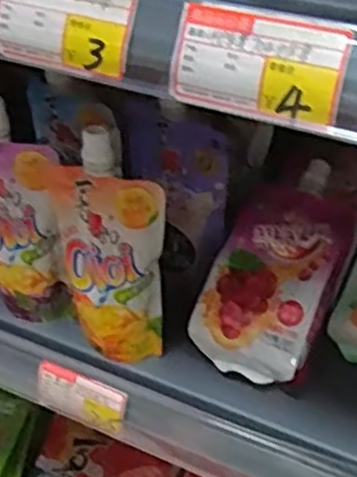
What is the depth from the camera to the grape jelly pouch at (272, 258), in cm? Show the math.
Edges: (323, 159), (231, 372)
Real size across the line of sight ≈ 16.4 cm
Size in the image = √((323 − 231)² + (372 − 159)²) = 232 px
Focal length ≈ 730 px
Depth = focal length × real size ÷ size in the image = 730 × 16.4 ÷ 232 = 51.6 cm
